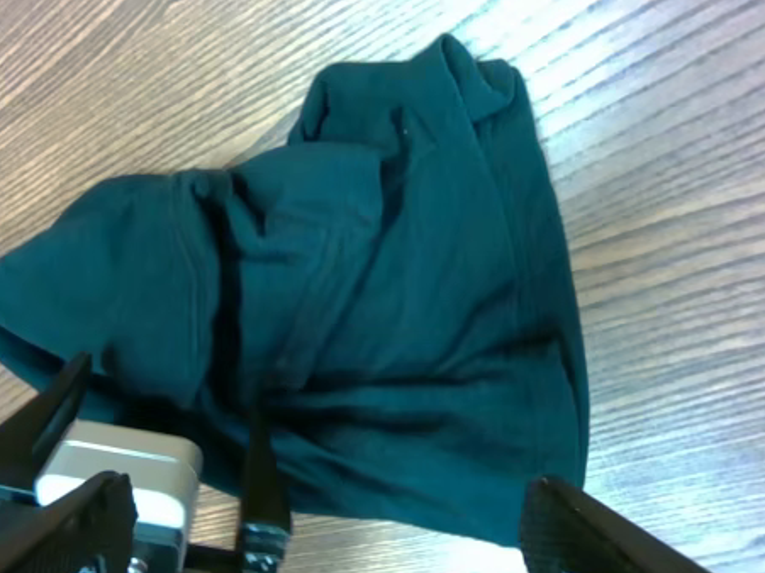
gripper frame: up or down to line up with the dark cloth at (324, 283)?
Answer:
down
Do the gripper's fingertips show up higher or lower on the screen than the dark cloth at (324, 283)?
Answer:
lower
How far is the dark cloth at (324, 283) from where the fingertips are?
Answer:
about 20.4 cm
